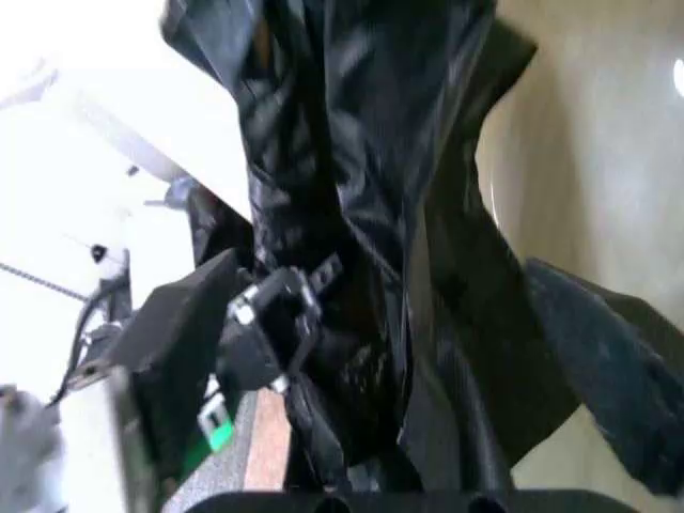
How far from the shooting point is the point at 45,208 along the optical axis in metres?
1.026

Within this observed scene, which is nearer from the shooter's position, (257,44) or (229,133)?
(257,44)

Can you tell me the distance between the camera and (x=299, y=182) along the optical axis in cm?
21.2

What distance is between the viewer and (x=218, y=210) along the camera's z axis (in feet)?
2.844

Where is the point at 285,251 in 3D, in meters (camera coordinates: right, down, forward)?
(-0.035, -0.004, 0.228)

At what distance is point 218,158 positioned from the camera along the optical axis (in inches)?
26.59

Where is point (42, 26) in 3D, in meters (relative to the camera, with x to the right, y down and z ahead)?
(-0.429, -0.252, 0.496)

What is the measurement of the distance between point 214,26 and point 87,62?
1.726 ft

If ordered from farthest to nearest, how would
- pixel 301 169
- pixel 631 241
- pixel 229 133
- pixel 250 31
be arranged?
pixel 229 133 → pixel 631 241 → pixel 301 169 → pixel 250 31

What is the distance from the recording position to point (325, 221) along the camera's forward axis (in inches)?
8.85

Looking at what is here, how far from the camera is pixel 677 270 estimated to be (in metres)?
0.256

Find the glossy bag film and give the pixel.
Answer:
(353,214)

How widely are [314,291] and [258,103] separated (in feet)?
0.292

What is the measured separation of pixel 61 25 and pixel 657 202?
708mm

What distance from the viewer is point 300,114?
0.193 m

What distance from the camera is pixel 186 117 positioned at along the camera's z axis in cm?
59.8

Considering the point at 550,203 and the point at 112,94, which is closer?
the point at 550,203

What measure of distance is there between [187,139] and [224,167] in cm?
7.9
